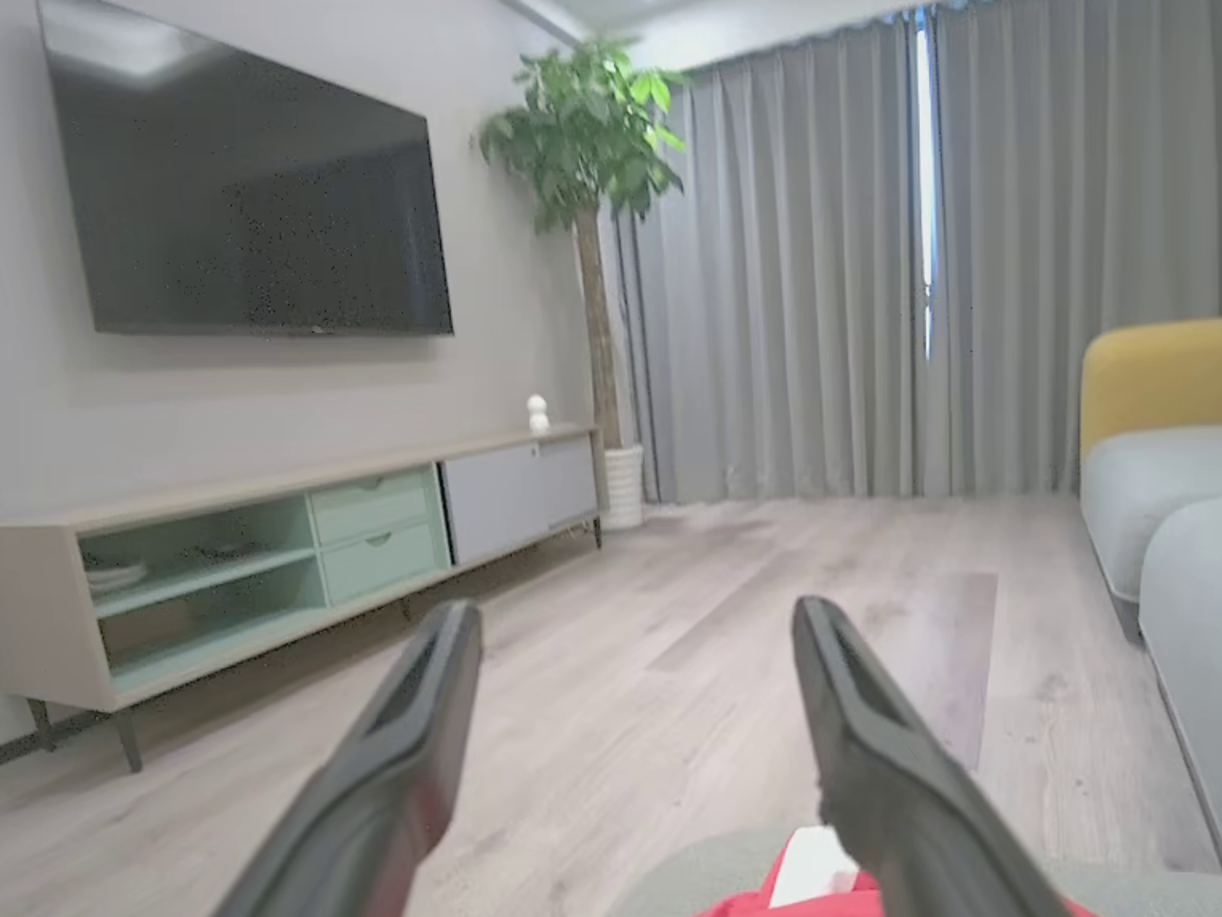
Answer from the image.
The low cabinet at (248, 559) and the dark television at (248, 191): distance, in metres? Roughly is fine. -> 0.98
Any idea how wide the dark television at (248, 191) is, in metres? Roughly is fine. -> 0.73
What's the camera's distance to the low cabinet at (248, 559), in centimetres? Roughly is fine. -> 183
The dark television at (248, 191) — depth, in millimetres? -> 2003
